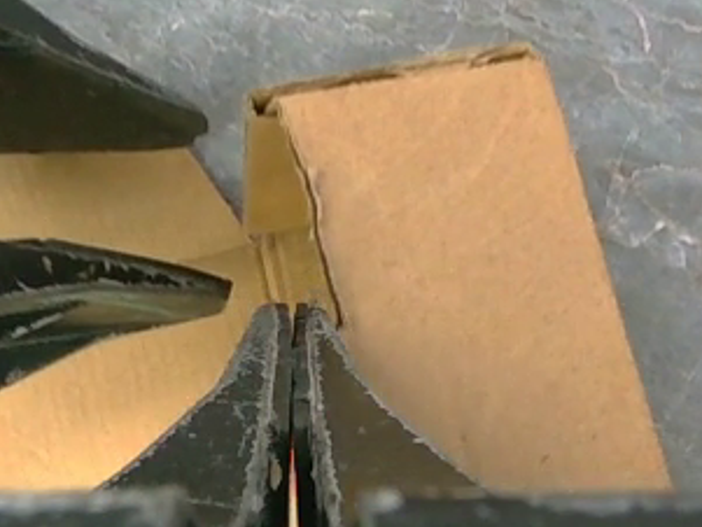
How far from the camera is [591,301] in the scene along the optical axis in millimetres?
150

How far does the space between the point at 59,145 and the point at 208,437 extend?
0.446ft

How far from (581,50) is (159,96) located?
118 millimetres

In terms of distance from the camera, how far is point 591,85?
24.8 cm

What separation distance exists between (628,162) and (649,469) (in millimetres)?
117

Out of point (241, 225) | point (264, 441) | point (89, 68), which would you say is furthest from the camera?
point (241, 225)

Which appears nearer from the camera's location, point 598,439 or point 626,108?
point 598,439

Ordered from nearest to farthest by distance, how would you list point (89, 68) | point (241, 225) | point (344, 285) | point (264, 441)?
point (264, 441)
point (344, 285)
point (89, 68)
point (241, 225)

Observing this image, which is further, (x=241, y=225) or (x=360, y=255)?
(x=241, y=225)

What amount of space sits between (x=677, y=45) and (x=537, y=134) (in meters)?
0.116

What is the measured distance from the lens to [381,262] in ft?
0.475

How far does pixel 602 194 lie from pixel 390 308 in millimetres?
119

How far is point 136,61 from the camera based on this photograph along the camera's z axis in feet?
0.848

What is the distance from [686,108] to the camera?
24.5cm

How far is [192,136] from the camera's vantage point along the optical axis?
216 millimetres

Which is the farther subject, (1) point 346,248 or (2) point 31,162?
(2) point 31,162

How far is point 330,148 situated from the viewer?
0.147 m

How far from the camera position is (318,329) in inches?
5.22

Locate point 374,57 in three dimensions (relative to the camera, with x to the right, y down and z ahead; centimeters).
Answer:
(0.6, -5.8, 25.4)

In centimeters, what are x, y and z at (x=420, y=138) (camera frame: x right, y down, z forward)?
(1.1, -2.1, 15.0)

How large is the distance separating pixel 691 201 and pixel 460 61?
0.113 m

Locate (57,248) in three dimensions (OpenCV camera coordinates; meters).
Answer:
(-0.053, -0.003, 0.163)

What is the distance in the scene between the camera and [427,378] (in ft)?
0.469
